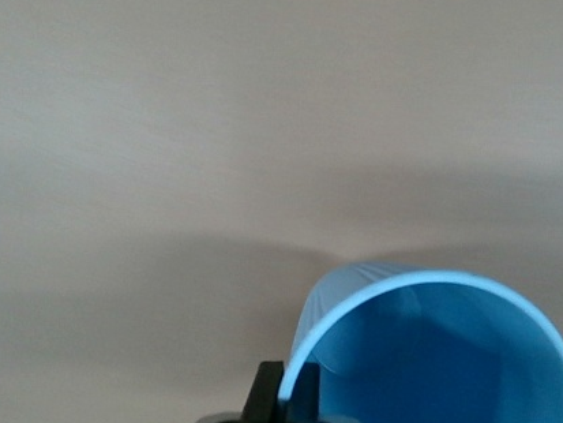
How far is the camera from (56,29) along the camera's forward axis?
0.261 meters

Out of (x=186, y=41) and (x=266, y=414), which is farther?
(x=186, y=41)

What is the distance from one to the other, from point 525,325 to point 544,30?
0.178 metres

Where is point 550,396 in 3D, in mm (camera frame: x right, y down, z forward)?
(76, 53, 144)

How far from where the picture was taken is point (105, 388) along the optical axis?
27.8 centimetres

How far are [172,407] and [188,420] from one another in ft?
0.037

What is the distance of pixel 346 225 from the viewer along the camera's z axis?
0.268 metres

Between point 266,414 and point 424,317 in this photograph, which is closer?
point 266,414

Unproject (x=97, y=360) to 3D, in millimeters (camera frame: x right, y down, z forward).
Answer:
(-94, 77, 277)

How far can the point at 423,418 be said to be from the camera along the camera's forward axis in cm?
19.5

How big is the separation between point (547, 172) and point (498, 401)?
143mm

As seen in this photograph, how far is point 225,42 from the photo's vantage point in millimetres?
260

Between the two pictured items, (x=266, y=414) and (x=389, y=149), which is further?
(x=389, y=149)

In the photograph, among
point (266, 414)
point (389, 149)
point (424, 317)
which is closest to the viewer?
point (266, 414)

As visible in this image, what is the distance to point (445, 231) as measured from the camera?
268mm

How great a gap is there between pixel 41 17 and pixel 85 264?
0.397ft

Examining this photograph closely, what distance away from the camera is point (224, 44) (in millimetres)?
261

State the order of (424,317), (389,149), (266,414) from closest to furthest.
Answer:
1. (266,414)
2. (424,317)
3. (389,149)

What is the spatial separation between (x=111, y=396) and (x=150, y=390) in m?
0.020

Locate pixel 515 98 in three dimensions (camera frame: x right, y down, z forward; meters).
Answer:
(0.119, -0.057, 0.261)

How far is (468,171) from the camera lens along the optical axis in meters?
0.265

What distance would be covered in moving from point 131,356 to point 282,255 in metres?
0.094

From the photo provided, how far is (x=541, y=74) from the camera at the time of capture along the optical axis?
25.9cm
